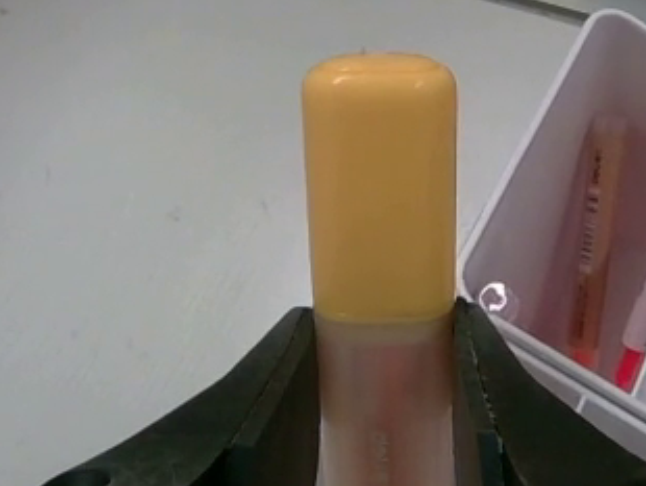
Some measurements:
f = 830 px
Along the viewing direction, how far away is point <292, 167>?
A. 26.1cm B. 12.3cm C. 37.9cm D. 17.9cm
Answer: C.
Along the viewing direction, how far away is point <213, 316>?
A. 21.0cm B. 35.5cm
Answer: B.
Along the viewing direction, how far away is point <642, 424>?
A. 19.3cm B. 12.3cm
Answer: A.
